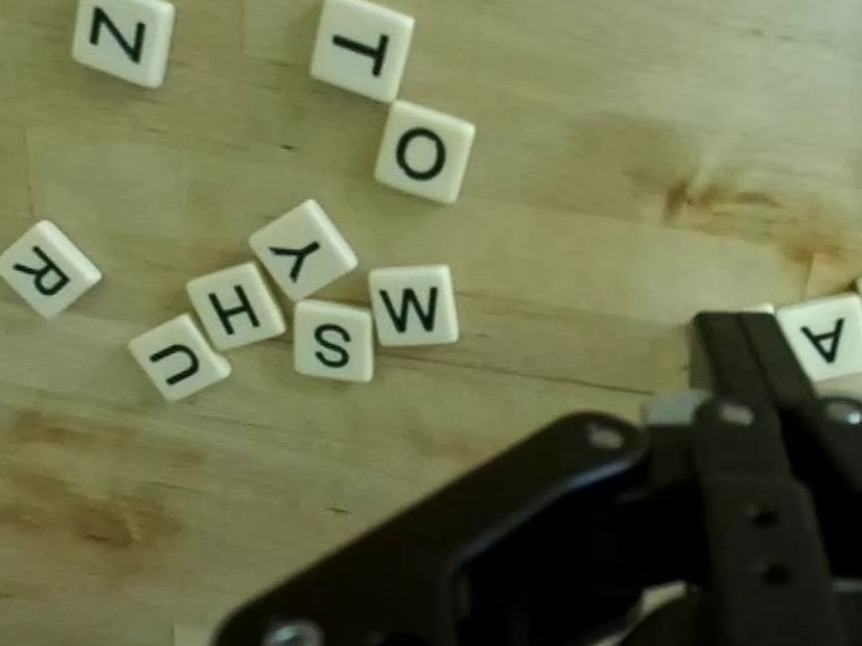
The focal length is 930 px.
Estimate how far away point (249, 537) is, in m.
0.252
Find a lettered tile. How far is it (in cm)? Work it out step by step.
Pixel: (43, 267)
Edge pixels: (18, 241), (76, 298)
Apparent span = sqrt((76 - 18)**2 + (298 - 241)**2) = 81 px
Physical span ~ 1.8 cm
Depth = focal length * physical span / apparent span = 930 * 1.8 / 81 = 20.7 cm
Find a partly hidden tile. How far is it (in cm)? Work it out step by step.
Pixel: (174, 352)
Edge pixels: (157, 327), (203, 388)
Apparent span = sqrt((203 - 157)**2 + (388 - 327)**2) = 76 px
Physical span ~ 1.8 cm
Depth = focal length * physical span / apparent span = 930 * 1.8 / 76 = 22.0 cm
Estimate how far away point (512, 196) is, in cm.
20.8
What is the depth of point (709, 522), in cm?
9.6
